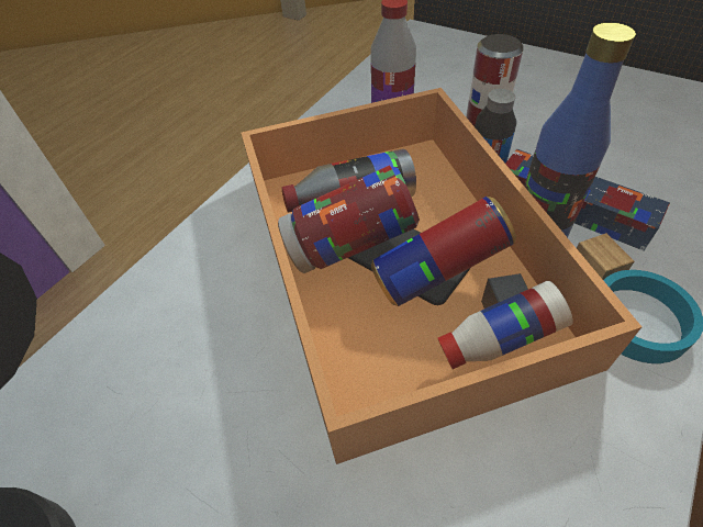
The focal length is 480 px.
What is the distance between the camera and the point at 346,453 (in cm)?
38.4

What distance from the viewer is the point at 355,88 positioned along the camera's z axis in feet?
2.490

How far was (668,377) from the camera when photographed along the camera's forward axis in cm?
43.0

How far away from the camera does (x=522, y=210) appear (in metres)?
0.487

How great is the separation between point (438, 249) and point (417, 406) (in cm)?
15.2

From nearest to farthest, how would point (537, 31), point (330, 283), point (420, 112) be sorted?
point (330, 283), point (420, 112), point (537, 31)

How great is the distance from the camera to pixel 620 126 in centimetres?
66.4

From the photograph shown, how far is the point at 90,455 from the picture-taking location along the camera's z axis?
0.410 meters

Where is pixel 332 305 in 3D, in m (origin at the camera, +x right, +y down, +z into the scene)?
(-0.020, 0.044, 0.493)

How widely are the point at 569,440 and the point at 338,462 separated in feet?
0.635

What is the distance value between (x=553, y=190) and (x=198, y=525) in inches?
16.69

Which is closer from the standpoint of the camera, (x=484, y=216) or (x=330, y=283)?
(x=484, y=216)

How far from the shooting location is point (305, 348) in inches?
15.00

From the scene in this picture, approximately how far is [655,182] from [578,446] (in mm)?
369

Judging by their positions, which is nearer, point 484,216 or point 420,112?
point 484,216

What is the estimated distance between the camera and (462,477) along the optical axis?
385 millimetres

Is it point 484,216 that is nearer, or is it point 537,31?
point 484,216

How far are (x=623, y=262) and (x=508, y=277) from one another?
0.137 meters

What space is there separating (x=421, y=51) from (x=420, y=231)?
0.429 metres

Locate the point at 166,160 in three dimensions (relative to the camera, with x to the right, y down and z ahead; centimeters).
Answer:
(-84.4, -46.8, 217.4)

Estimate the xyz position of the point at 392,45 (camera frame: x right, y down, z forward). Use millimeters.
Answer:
(49, -258, 565)

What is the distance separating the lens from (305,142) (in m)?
0.599

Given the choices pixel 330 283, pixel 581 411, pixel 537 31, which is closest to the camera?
pixel 581 411
